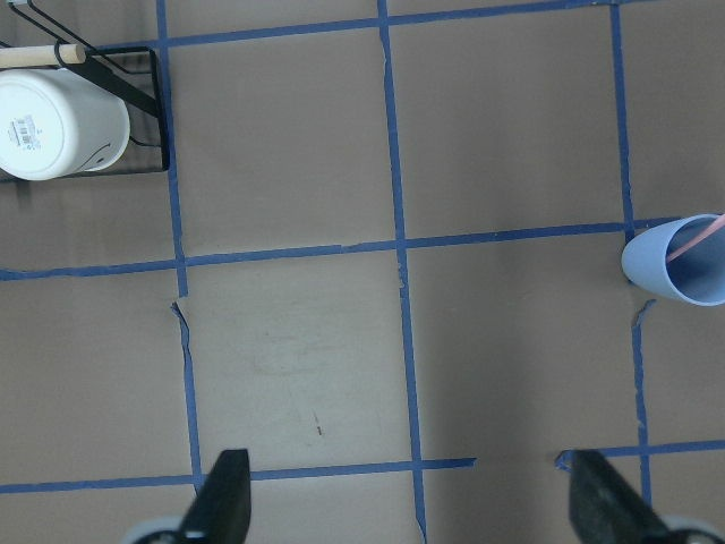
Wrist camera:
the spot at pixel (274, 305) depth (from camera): 0.568 meters.
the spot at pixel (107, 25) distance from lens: 0.570 meters.
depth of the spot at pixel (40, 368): 0.579 meters.
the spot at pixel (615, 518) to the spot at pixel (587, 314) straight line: 0.471 meters.
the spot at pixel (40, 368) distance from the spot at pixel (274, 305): 0.271 meters.
